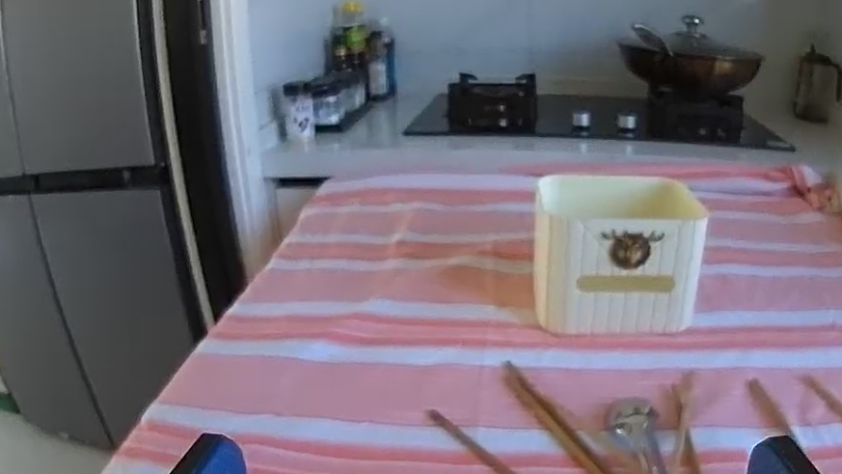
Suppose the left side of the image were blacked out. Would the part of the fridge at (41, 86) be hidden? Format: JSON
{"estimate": "yes"}
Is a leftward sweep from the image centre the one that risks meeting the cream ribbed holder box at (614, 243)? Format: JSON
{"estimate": "no"}
